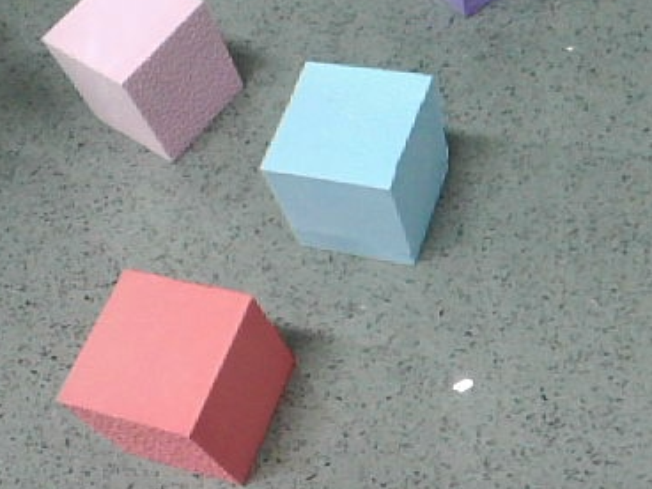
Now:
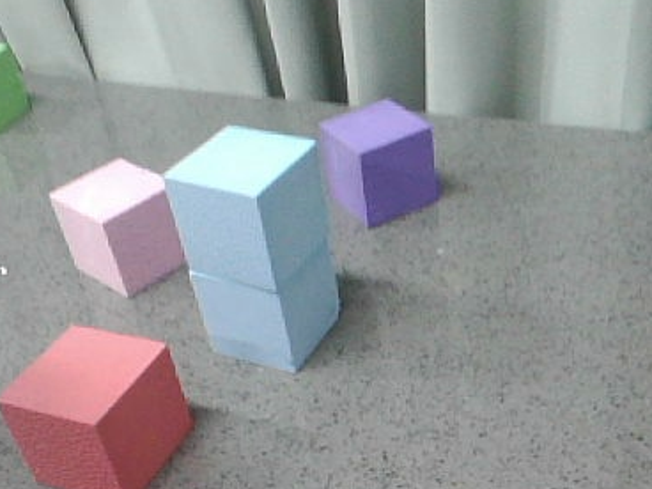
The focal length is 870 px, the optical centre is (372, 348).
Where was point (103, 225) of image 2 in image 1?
[125, 86]
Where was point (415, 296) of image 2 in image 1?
[547, 131]
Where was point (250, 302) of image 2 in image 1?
[344, 200]
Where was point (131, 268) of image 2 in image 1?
[170, 128]
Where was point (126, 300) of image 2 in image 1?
[171, 166]
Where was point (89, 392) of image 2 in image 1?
[171, 385]
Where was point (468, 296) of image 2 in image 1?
[620, 125]
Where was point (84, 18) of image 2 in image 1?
out of view
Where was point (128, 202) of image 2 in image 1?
[150, 45]
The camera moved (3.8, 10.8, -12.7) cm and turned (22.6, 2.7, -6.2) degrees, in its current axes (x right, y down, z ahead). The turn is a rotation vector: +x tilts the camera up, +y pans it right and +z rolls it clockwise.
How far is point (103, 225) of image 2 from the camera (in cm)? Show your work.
Same point in image 1: (125, 86)
Lens distortion: small
Corrected for the turn = (125, 86) rotated by (-22.6, -2.7, 6.2) degrees = (102, 409)
Disparity in y = 409 - 225 = 184 px
Pixels from centre = 409 - 348 = 61 px
Depth = (focal length * move down - pixels from centre * move ahead) / disparity = (870 * 10.8 - 61 * (-12.7)) / 184 = (9396 - (-774.7)) / 184 = 10170.7 / 184 = 55.3 cm
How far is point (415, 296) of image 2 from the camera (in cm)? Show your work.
Same point in image 1: (547, 131)
Lens distortion: small
Corrected for the turn = (547, 131) rotated by (-22.6, -2.7, 6.2) degrees = (505, 497)
Disparity in y = 497 - 296 = 201 px
Pixels from centre = 497 - 348 = 149 px
Depth = (focal length * move down - pixels from centre * move ahead) / disparity = (870 * 10.8 - 149 * (-12.7)) / 201 = (9396 - (-1892.3)) / 201 = 11288.3 / 201 = 56.2 cm
